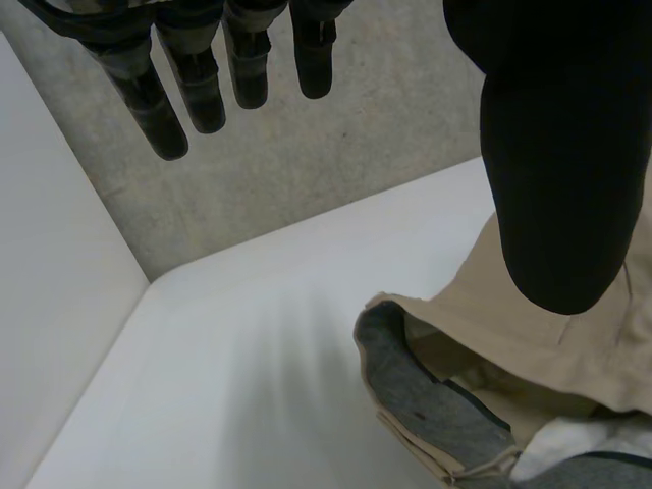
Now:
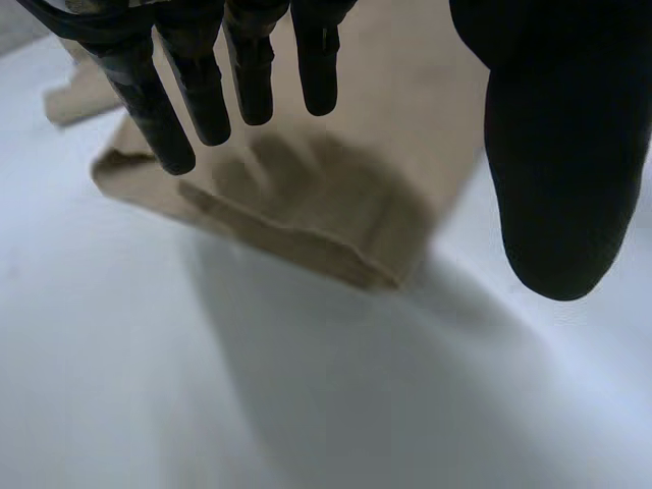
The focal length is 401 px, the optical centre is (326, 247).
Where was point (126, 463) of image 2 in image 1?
out of view
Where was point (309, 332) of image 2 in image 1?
out of view
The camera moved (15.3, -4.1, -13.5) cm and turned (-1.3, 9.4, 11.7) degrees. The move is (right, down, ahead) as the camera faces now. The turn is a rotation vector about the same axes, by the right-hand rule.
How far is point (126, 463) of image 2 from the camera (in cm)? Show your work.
In image 1: out of view, so can't triangulate
Depth: about 29.0 cm
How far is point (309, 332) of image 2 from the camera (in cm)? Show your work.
In image 1: out of view, so can't triangulate
Depth: about 32.8 cm
